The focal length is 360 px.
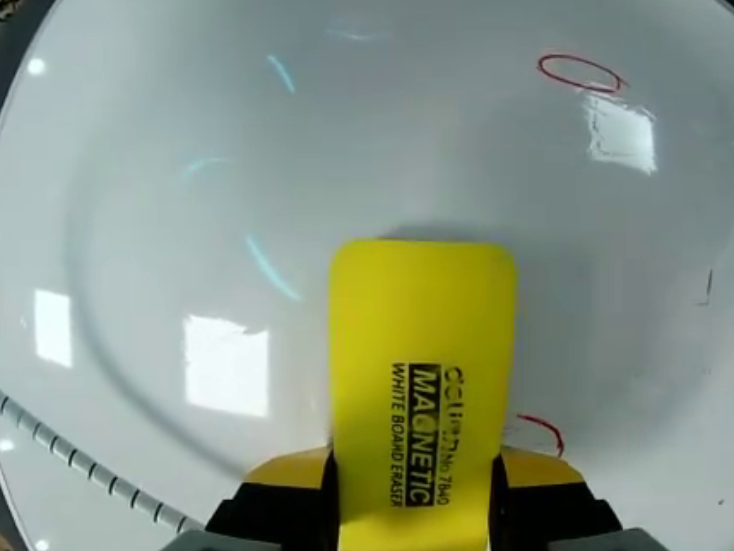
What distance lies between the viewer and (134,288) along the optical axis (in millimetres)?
125

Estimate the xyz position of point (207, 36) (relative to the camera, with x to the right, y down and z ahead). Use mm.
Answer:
(-76, -108, 127)

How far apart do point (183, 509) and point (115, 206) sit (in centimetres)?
13.4

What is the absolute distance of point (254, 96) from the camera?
0.124 m

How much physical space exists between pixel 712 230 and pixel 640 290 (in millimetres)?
59

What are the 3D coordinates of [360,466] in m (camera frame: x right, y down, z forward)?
(-0.003, 0.049, 0.085)

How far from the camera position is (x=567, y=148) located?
11.5 centimetres

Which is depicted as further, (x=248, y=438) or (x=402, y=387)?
(x=248, y=438)

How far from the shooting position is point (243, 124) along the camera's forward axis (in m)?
0.123

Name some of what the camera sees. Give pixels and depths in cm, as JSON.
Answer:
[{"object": "eraser", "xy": [421, 391], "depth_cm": 8.5}, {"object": "short red stroke", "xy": [555, 433], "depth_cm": 11.2}]

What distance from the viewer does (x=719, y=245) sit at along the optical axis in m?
0.108

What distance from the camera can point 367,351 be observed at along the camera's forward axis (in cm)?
8.7

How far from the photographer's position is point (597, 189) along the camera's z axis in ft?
0.373

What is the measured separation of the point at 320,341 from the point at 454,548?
3.11 inches

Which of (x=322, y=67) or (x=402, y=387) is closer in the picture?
(x=402, y=387)

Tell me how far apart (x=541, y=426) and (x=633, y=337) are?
2.02 inches

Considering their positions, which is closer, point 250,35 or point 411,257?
point 411,257

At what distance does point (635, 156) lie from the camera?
11.2 centimetres
